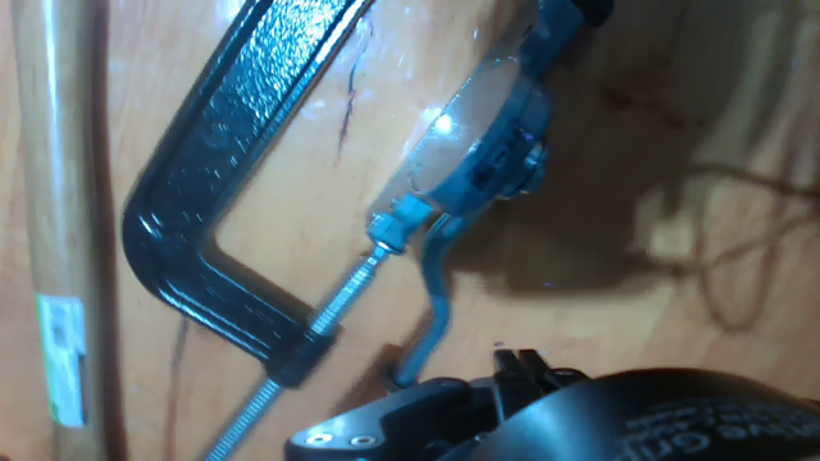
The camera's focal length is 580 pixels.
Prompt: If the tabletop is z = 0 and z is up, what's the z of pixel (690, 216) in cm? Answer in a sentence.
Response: Relative to the tabletop, the height of pixel (690, 216) is 0.0 cm.

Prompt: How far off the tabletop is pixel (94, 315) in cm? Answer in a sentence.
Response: Relative to the tabletop, the height of pixel (94, 315) is 2.3 cm.

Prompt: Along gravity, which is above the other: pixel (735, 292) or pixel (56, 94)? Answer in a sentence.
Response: Of pixel (735, 292) and pixel (56, 94), pixel (56, 94) is higher.

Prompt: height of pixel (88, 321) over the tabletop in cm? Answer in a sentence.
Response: Pixel (88, 321) is 2.7 cm above the tabletop.

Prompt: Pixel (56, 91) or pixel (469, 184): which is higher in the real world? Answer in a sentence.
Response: The one that's higher is pixel (469, 184).

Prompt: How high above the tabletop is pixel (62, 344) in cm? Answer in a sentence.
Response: Pixel (62, 344) is 3.2 cm above the tabletop.

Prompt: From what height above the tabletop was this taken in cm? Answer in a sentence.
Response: The lens's height over the tabletop is 31.5 cm.

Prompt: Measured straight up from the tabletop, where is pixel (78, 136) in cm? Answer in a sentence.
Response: Relative to the tabletop, the height of pixel (78, 136) is 1.9 cm.

